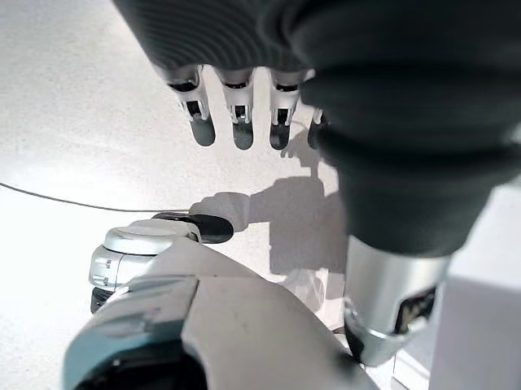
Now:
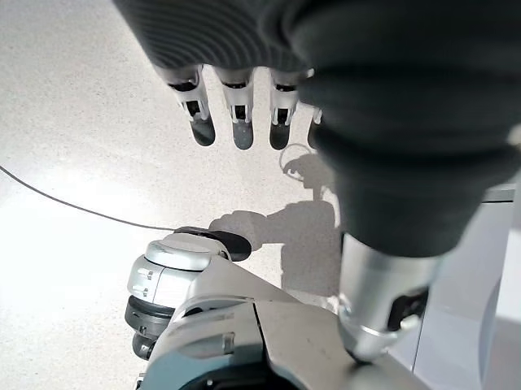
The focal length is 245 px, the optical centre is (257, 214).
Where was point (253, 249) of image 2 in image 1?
[236, 229]
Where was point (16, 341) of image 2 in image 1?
[3, 341]
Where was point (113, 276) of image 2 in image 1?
hidden
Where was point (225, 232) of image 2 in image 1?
[205, 215]
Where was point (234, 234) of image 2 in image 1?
[215, 216]
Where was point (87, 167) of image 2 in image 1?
[50, 159]
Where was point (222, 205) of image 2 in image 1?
[200, 187]
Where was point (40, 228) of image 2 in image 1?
[9, 227]
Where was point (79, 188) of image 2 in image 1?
[44, 181]
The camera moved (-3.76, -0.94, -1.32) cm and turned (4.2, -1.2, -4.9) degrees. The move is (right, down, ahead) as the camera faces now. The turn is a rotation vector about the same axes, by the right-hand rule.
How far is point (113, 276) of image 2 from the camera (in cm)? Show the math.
Same point in image 1: hidden, so can't triangulate
Estimated depth ≈ 57.6 cm
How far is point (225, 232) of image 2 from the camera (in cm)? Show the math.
Same point in image 1: (205, 215)
Lens distortion: small
With the camera's turn undone = (205, 215) rotated by (-4.2, 1.2, 4.9) degrees = (210, 229)
Parallax in x = 210 − 225 = -15 px
Pixels from centre = 210 − 257 = -47 px
Depth = (focal length × move right − pixels from centre × move ahead) ÷ parallax = (245 × (-3.76) − (-47) × (-1.32)) ÷ (-15) = (-921.2 − 62.04) ÷ (-15) = -983.24 ÷ (-15) = 65.5 cm
